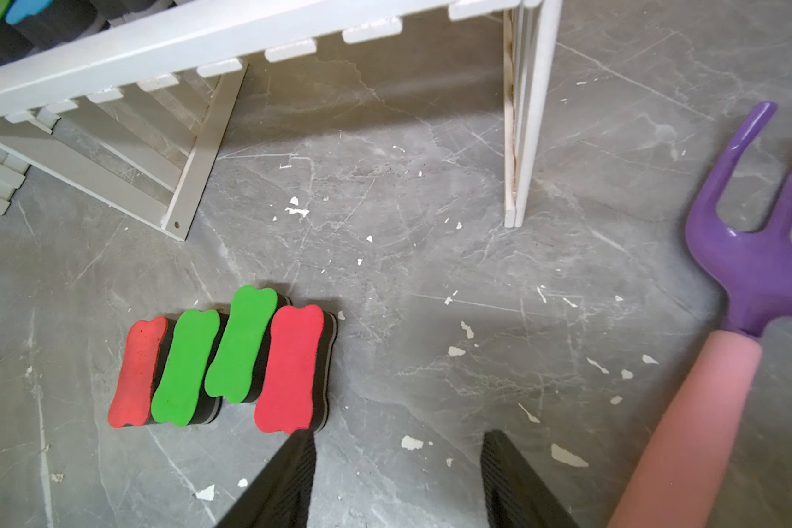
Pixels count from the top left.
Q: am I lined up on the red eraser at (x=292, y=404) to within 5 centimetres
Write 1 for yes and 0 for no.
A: 0
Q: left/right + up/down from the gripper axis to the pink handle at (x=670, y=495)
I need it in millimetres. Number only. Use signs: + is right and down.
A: (113, 45)
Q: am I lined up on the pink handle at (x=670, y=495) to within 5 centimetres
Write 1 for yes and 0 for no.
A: 0
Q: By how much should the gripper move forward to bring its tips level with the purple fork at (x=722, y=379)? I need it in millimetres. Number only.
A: 40
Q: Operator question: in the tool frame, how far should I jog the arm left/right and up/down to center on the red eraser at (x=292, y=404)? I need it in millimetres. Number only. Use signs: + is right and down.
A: (-59, 59)
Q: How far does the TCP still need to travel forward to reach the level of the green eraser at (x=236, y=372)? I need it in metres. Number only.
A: 0.09
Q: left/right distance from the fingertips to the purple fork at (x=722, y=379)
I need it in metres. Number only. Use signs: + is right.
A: 0.14
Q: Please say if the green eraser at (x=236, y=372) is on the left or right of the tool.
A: left
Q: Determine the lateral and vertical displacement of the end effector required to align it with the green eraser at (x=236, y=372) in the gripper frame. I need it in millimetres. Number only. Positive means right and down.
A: (-102, 58)
